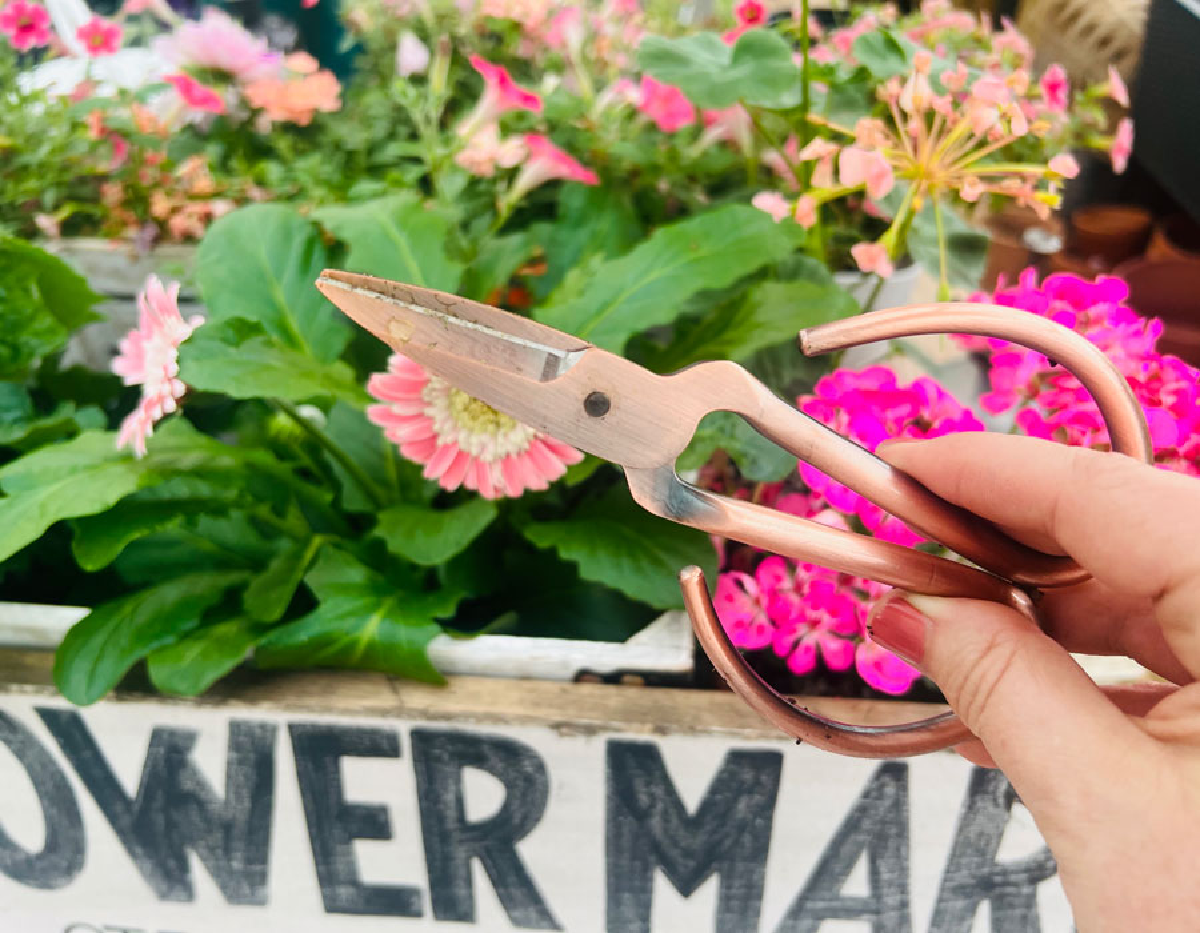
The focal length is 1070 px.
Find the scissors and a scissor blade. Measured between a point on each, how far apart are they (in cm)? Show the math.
Scissors: at (670, 423), depth ≈ 24.1 cm
Scissor blade: at (452, 328), depth ≈ 23.7 cm
Gap across the image ≈ 5.3 cm
Depth gap = 24.1 - 23.7 = 0.4 cm
Total distance = √(gap across the image² + depth gap²) = √(5.3² + 0.4²) = 5.3 cm
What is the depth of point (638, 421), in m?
0.24
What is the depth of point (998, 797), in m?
0.32
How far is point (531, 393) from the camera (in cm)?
23.7
